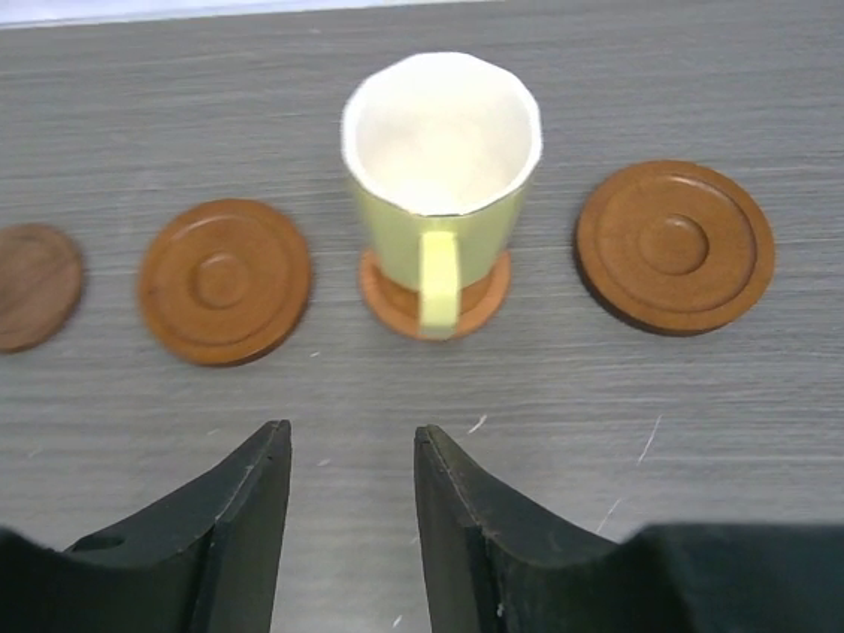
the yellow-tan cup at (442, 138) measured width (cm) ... 8
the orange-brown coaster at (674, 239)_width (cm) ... 11
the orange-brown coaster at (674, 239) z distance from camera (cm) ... 34
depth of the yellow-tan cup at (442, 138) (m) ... 0.25
